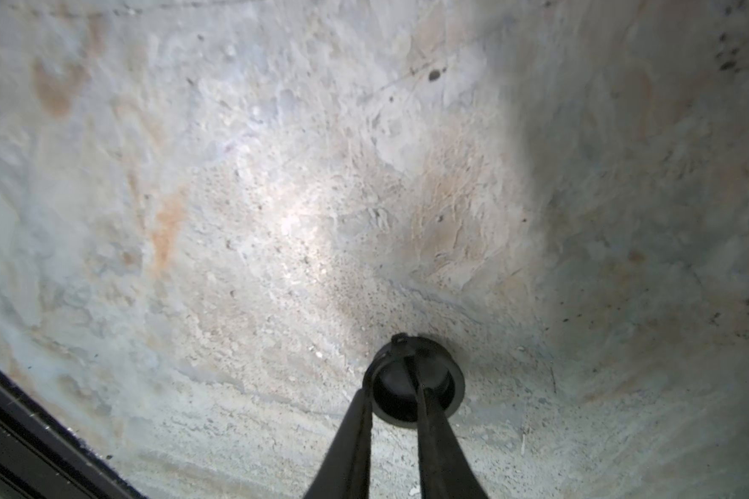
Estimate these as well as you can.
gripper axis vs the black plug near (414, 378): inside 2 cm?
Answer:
Yes.
